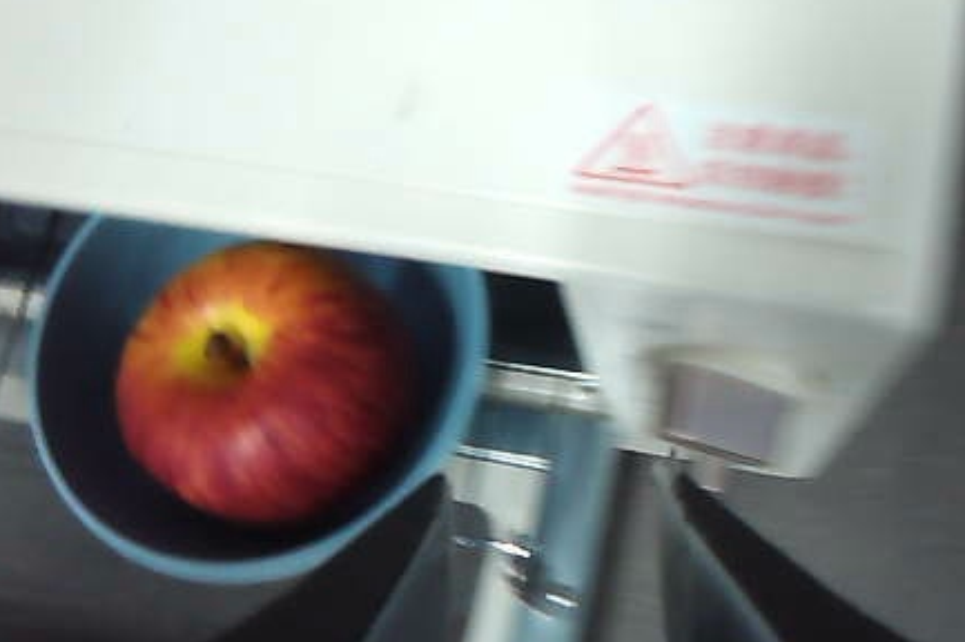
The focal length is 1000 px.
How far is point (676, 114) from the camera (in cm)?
18.7
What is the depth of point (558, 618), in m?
0.33
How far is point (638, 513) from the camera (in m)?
0.37
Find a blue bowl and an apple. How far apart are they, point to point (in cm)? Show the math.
Blue bowl: pixel (112, 268), depth ≈ 27.4 cm
Apple: pixel (266, 364), depth ≈ 24.6 cm
Gap in the image plane ≈ 5.6 cm
Depth gap = 27.4 - 24.6 = 2.8 cm
Distance = √(gap in the image plane² + depth gap²) = √(5.6² + 2.8²) = 6.3 cm
